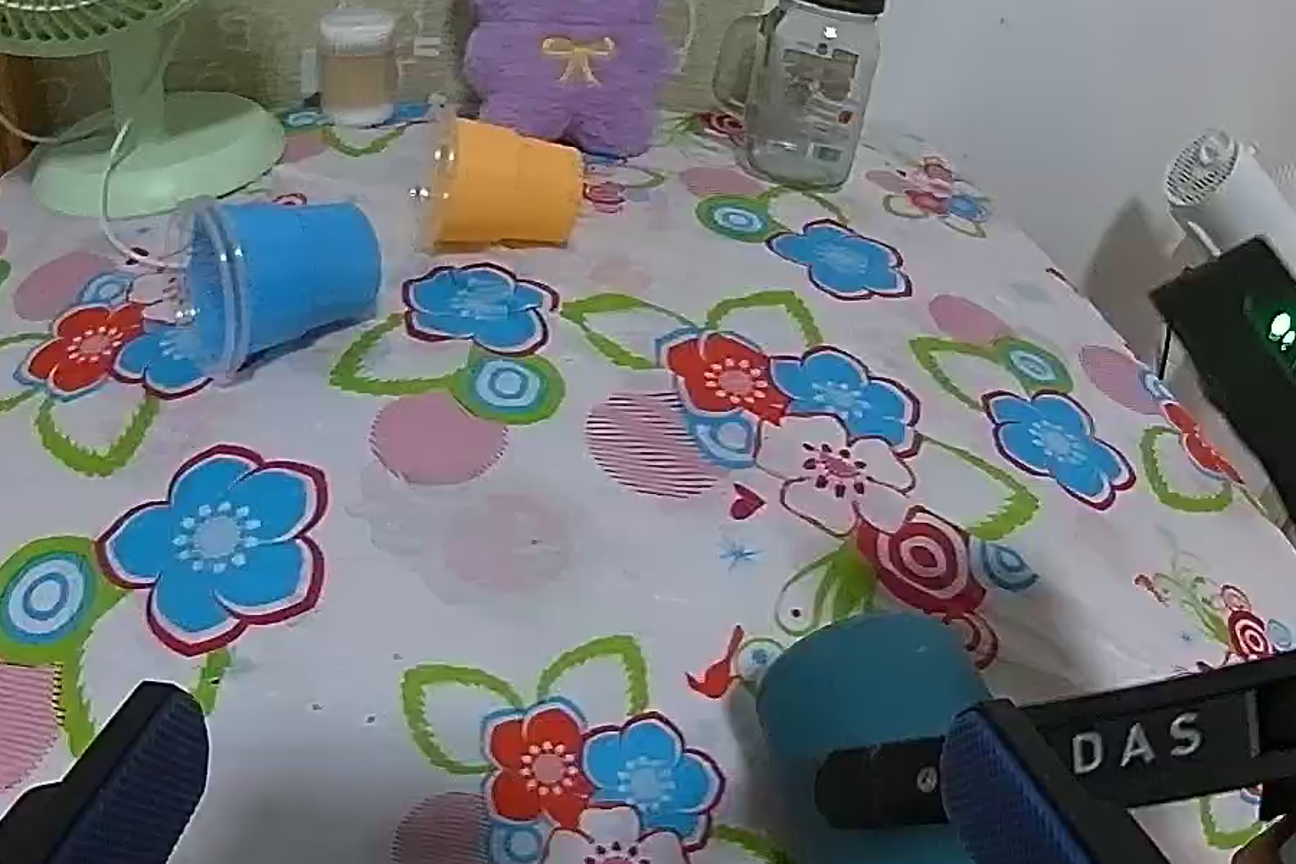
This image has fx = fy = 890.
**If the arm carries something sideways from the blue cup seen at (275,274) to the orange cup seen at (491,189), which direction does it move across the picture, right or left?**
Right.

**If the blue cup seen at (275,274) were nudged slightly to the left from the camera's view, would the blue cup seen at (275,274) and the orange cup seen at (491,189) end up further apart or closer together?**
Further apart.

